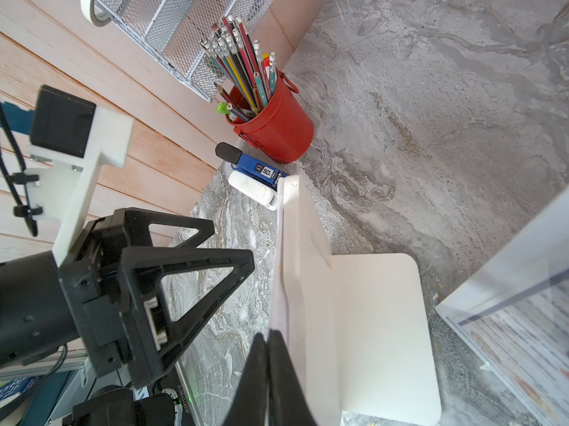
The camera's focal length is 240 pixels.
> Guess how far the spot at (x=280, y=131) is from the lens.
Around 344 millimeters.
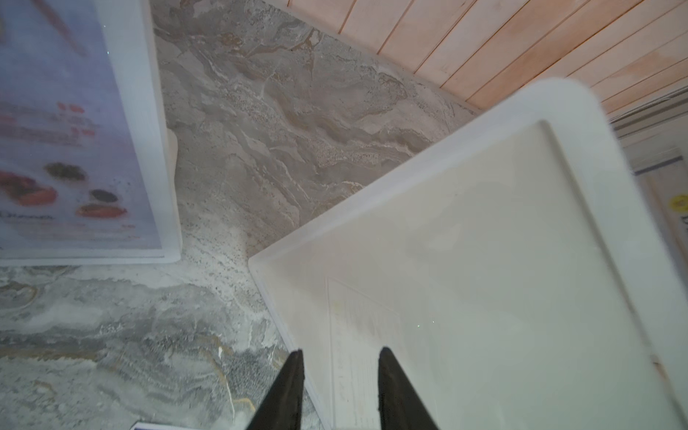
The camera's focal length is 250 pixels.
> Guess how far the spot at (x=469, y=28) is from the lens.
Around 361 millimeters.
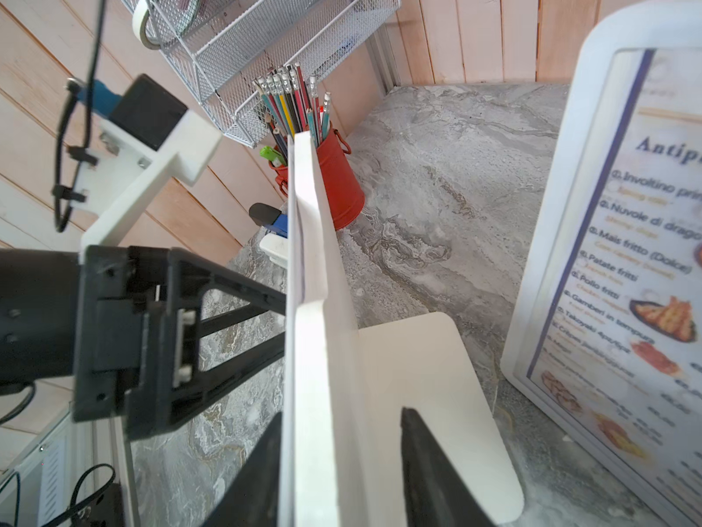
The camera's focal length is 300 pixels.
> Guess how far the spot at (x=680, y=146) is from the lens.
Around 99 millimeters.
